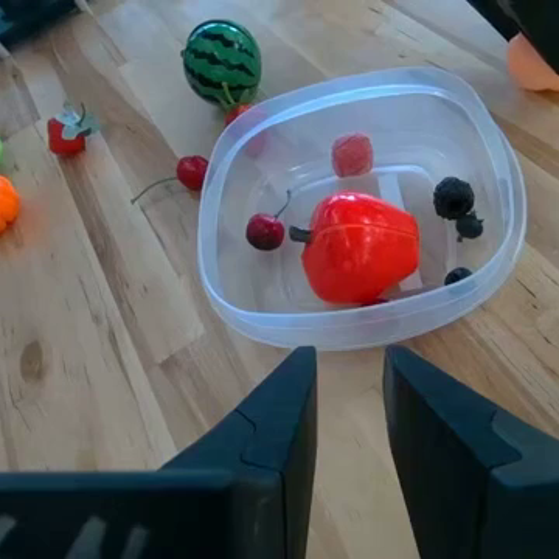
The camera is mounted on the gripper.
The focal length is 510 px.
Looking at the wrist feed, should the fingers be moved up or down to point at the small red berry at pixel <351, 146>? Return JSON.
Answer: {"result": "up"}
From the wrist camera, does the red cherry at pixel <264, 227> show up left or right of the gripper? Return JSON.
Answer: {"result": "left"}
How far into the scene is the red cherry at pixel <264, 227>, counting from the camera? Use inches. Return JSON.
Answer: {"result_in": 12.5}
